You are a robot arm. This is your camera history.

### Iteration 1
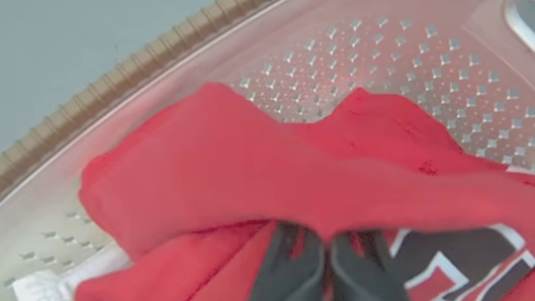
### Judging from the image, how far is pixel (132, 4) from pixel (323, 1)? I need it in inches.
about 7.6 inches

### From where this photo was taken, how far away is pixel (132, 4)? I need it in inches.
about 14.6 inches

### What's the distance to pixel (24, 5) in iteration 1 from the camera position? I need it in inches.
about 15.0 inches


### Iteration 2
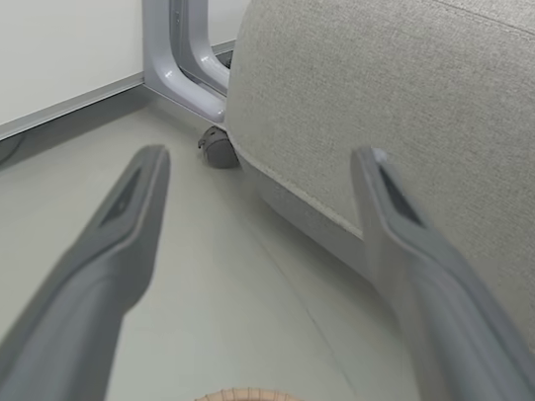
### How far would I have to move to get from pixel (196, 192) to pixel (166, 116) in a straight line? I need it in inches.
about 7.0 inches

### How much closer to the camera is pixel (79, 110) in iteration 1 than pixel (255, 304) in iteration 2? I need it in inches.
13.2 inches

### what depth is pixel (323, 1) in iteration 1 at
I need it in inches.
about 8.9 inches


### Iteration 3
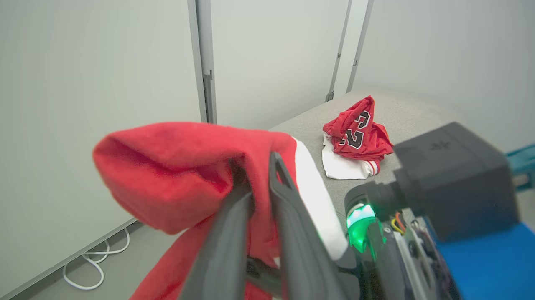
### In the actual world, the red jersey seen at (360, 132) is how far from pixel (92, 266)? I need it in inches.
about 33.9 inches

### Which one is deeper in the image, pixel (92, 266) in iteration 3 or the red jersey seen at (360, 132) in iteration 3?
pixel (92, 266) in iteration 3


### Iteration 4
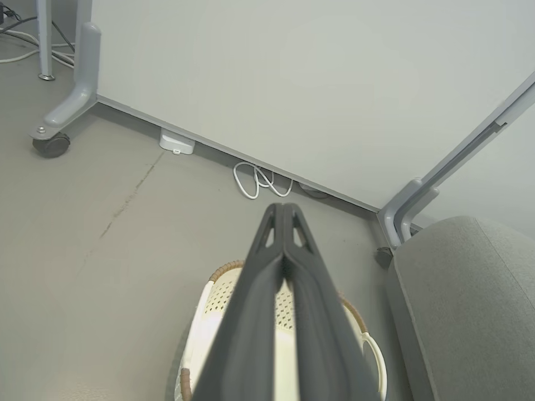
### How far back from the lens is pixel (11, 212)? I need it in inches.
about 20.1 inches

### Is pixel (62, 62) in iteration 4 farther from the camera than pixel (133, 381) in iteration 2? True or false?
true

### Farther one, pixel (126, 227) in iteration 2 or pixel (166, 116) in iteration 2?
pixel (166, 116) in iteration 2

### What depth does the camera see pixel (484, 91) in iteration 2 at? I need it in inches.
about 12.4 inches

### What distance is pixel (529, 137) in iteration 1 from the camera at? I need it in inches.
about 8.9 inches

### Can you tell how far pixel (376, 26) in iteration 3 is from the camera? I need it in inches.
about 47.8 inches

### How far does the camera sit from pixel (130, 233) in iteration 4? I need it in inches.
about 22.8 inches

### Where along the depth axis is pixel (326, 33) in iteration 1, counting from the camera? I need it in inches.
about 9.7 inches

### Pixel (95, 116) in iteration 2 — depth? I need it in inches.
about 28.8 inches

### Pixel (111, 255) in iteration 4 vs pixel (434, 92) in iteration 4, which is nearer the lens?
pixel (111, 255) in iteration 4

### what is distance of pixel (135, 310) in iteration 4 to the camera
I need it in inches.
about 19.3 inches

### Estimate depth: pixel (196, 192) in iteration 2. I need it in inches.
about 25.3 inches

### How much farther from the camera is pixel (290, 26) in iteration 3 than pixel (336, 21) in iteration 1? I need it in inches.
27.2 inches

